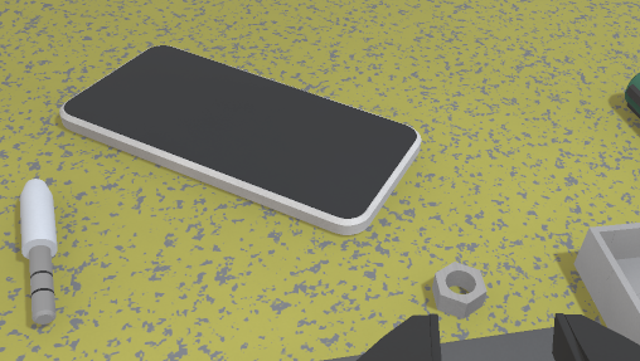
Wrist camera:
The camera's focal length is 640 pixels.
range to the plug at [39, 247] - 222 mm
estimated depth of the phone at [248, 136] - 268 mm
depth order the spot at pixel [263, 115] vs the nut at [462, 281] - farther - the spot at pixel [263, 115]
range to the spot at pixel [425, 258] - 229 mm
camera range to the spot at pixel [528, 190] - 257 mm
